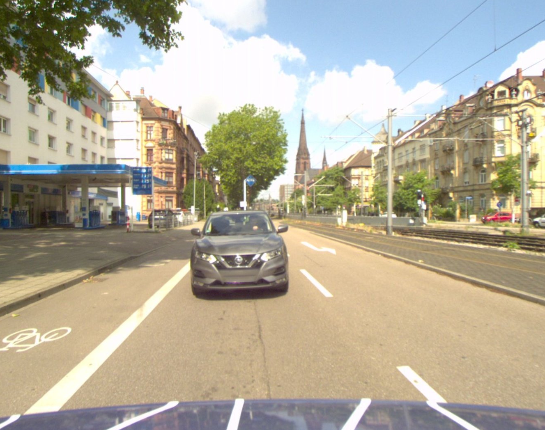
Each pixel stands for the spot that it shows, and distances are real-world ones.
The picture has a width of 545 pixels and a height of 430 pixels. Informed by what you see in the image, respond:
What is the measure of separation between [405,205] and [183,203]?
133ft

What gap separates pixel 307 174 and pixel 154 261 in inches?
1649

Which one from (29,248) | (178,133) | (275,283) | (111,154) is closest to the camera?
(275,283)

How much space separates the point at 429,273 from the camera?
9.14m

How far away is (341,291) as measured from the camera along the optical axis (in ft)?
25.2

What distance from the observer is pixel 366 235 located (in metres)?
23.0

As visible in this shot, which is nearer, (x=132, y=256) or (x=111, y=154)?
(x=132, y=256)

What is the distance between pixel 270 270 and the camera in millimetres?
6653

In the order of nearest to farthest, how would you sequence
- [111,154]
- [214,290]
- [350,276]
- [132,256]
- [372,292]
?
[214,290] → [372,292] → [350,276] → [132,256] → [111,154]

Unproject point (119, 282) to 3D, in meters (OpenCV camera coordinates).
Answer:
(-3.92, 1.71, 9.11)

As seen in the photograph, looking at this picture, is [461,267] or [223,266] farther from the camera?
[461,267]

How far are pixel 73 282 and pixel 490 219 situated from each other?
53.3 meters

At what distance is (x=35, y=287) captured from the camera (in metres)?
7.78

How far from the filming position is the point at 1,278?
851cm

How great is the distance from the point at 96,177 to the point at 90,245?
16335mm

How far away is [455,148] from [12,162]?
6374 centimetres

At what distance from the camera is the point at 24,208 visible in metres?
30.6

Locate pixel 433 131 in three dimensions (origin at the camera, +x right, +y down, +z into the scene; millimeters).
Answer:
(29202, -15496, 72054)

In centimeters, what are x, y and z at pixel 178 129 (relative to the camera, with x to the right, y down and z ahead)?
(-1579, -1396, 5956)

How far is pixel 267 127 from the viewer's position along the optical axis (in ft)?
208

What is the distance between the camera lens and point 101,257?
13170 millimetres

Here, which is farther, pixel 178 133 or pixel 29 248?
pixel 178 133

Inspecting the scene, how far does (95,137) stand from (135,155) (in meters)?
6.24
